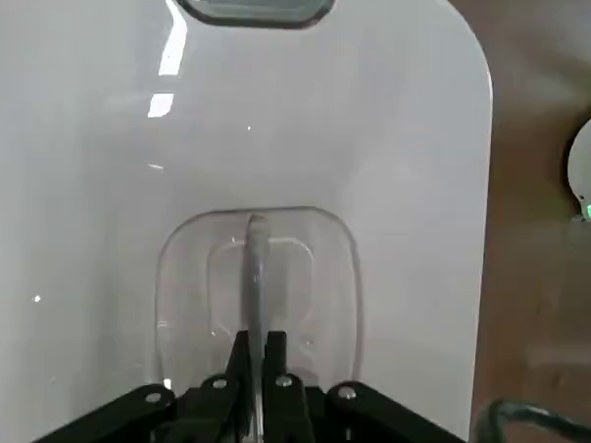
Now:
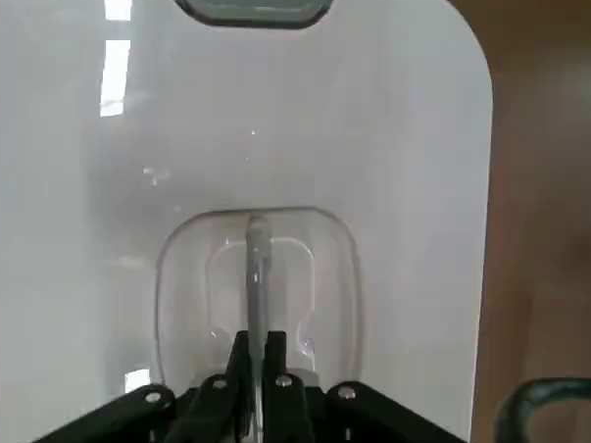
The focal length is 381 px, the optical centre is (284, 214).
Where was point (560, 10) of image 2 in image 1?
[498, 189]
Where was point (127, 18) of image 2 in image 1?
hidden
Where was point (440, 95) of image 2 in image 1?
hidden
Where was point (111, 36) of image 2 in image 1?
hidden
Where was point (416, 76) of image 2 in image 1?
hidden
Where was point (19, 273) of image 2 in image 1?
out of view
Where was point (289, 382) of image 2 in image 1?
on the gripper
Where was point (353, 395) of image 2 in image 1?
on the gripper
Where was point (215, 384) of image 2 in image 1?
on the gripper
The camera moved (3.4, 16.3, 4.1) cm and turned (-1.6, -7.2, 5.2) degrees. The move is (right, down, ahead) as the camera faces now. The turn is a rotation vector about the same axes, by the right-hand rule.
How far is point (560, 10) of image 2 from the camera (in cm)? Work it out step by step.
Same point in image 1: (498, 189)
Lens distortion: small
With the camera's turn undone = (498, 189) rotated by (1.6, 7.2, -5.2) degrees = (563, 152)
Parallax in y = 152 - 10 = 142 px
Pixels from centre = 152 - 214 = -62 px
Depth = (focal length · move down - pixels from centre · move ahead) / parallax = (381 · 16.3 - (-62) · 4.1) / 142 = (6210.3 - (-254.2)) / 142 = 6464.5 / 142 = 45.5 cm
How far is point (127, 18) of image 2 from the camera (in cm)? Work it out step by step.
Same point in image 1: hidden, so can't triangulate
Depth ≈ 13.8 cm
